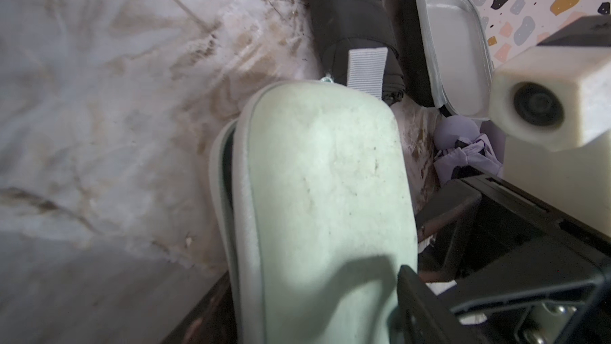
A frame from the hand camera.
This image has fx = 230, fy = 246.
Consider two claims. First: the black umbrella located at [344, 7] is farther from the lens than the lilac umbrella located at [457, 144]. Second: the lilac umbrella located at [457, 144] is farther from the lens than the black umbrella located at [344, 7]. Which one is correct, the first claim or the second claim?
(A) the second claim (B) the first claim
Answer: (A)
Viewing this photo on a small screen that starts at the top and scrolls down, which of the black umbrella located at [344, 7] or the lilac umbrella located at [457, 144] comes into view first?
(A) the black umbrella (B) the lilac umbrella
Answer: (A)
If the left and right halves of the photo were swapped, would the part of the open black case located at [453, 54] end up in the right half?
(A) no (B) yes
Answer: (A)
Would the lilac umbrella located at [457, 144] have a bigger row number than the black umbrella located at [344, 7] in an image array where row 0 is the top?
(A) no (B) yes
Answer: (B)
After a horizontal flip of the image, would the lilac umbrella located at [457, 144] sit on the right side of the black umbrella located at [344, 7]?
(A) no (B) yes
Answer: (A)
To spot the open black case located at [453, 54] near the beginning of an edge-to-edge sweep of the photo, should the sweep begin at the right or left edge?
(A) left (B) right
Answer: (B)
